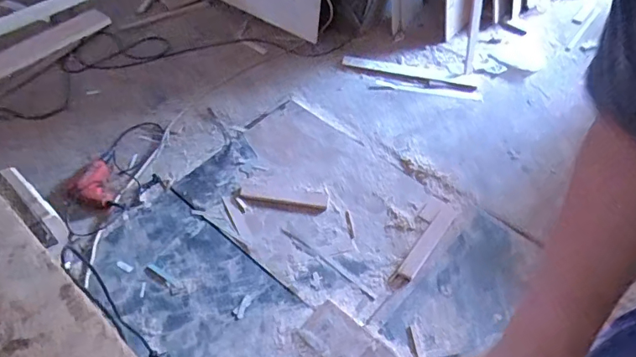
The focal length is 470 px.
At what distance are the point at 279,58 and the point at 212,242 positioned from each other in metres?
1.07

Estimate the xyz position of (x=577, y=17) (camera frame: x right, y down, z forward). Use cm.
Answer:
(126.0, -78.3, 230.2)

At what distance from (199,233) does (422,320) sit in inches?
29.44

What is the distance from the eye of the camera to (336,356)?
1287mm

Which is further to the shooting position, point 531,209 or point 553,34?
point 553,34

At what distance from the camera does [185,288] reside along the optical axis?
143.7 cm

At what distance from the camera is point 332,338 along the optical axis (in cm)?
133.0

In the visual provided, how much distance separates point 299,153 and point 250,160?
7.39 inches

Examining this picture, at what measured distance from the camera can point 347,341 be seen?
4.317 feet

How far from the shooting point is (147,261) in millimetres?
1490

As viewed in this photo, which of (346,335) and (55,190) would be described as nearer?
(346,335)

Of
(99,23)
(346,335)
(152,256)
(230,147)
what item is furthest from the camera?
(230,147)

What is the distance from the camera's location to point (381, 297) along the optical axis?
1414 mm

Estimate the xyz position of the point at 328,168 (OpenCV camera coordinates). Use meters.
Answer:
(0.039, -0.039, 1.751)

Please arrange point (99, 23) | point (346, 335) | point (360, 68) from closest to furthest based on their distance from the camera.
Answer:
point (99, 23) → point (346, 335) → point (360, 68)

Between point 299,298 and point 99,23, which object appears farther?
point 299,298

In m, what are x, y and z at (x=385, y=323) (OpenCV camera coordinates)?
(0.194, 0.418, 1.363)

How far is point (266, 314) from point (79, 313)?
0.90 m

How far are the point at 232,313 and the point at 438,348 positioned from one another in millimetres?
593

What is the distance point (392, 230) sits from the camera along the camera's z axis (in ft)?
5.16

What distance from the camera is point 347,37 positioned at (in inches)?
82.61

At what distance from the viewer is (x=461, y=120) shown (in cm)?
190.0

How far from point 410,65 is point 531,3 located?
0.72 meters
